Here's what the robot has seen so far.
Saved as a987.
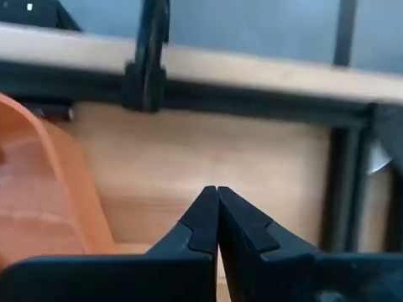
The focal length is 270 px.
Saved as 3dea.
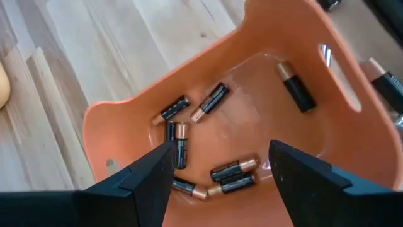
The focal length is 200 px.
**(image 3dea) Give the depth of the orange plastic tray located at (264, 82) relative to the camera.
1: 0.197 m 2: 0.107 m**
1

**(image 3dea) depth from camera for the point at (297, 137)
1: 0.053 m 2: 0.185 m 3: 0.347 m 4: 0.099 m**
2

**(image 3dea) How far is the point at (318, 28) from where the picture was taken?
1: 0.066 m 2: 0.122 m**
2

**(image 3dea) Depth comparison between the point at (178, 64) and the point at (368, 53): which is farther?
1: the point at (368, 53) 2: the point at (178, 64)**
2

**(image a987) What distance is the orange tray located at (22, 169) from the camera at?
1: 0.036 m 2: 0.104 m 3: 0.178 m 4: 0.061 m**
3

